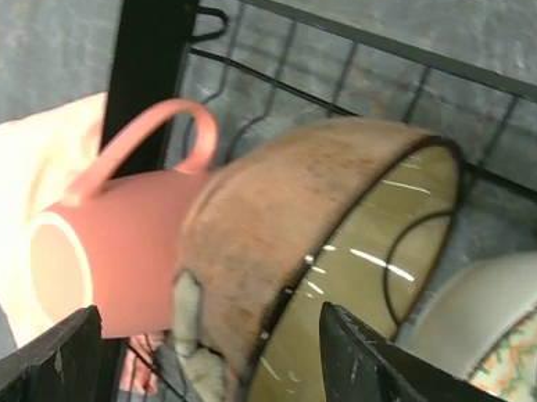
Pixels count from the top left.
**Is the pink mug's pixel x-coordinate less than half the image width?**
Yes

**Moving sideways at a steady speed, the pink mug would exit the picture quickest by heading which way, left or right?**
Left

